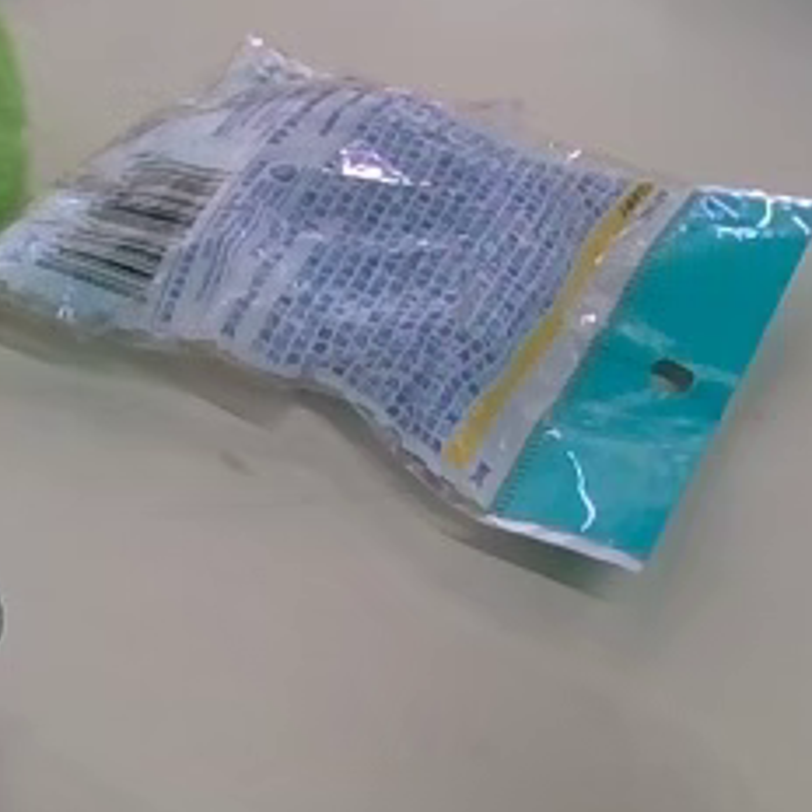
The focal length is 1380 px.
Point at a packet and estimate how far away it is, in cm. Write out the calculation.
Location: (400, 288)
Edge pixels: (79, 182), (736, 392)
Span in pixels = √((736 − 79)² + (392 − 182)²) = 690 px
Real span ≈ 9.1 cm
Distance from the camera = focal length × real span / span in pixels = 1380 × 9.1 / 690 = 18.2 cm
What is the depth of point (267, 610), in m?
0.154
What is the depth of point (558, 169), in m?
0.197
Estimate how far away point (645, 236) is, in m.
0.186
